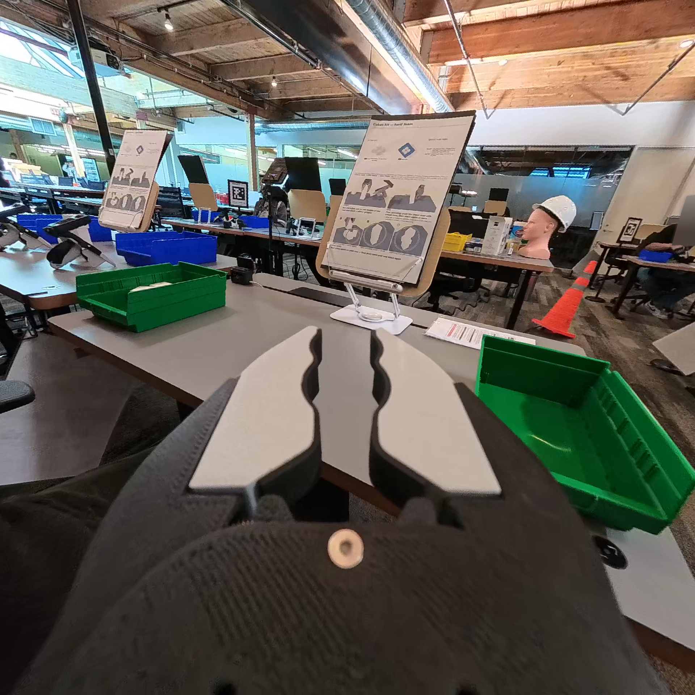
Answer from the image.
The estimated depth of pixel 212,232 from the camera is 2.92 m.
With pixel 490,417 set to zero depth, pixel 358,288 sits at 3.74 m.
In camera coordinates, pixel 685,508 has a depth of 1.20 m.
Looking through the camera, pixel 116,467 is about 0.44 m away.
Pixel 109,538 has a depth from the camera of 0.05 m.
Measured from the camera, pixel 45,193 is 4.26 m away.
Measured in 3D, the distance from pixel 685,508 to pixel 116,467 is 1.95 m.
